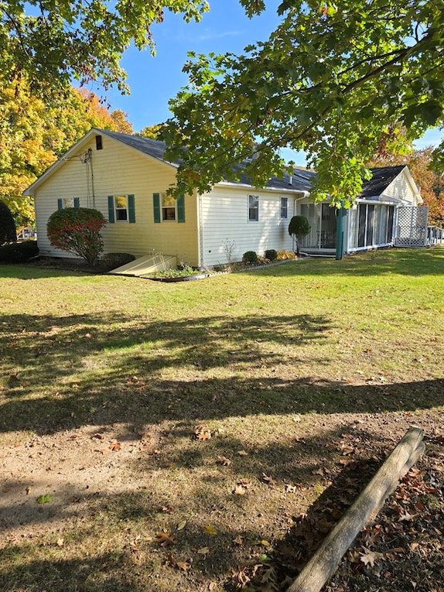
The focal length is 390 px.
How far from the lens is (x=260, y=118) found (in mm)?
4079

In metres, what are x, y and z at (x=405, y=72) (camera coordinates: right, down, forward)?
(2.25, -2.73, 4.82)

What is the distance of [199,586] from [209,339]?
4.34m

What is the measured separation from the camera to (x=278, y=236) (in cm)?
1837

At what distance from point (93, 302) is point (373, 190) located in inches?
689

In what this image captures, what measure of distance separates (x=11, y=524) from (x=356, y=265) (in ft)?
47.8

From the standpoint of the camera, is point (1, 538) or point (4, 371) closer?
point (1, 538)

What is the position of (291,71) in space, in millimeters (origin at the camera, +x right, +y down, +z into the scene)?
(534, -1726, 3048)

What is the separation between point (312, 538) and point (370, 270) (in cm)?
1243

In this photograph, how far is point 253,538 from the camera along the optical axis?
235cm

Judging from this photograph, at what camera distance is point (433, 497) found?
2.59 meters

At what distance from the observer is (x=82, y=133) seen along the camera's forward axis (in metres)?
28.7

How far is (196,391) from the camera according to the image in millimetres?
4400

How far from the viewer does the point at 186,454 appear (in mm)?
3208

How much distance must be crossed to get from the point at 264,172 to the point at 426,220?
21.6m

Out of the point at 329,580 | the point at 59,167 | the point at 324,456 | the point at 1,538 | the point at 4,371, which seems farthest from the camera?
the point at 59,167

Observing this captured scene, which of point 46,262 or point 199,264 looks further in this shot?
point 46,262

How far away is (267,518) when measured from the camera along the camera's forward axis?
2.49m

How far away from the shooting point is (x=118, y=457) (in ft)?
10.4

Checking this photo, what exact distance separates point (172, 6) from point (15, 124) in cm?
1602

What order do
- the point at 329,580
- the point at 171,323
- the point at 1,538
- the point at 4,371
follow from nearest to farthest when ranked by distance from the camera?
the point at 329,580 → the point at 1,538 → the point at 4,371 → the point at 171,323

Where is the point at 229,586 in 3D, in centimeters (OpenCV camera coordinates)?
(4, 153, 202)
